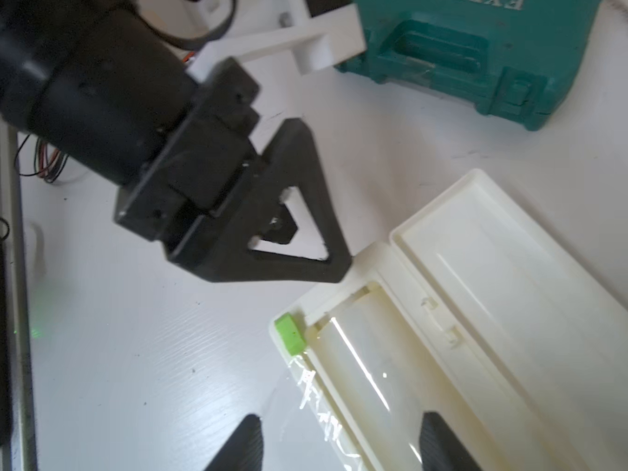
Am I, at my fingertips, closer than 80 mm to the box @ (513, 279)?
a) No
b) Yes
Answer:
a)
